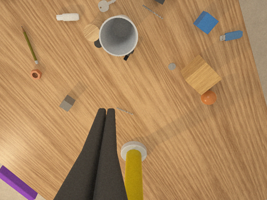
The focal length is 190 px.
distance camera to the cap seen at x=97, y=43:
463 mm
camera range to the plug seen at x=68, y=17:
446 mm
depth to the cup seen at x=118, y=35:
476 mm
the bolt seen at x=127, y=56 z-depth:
493 mm
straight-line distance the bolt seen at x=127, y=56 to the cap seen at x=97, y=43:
81 mm
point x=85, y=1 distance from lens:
441 mm
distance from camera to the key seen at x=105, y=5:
442 mm
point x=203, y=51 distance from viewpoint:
501 mm
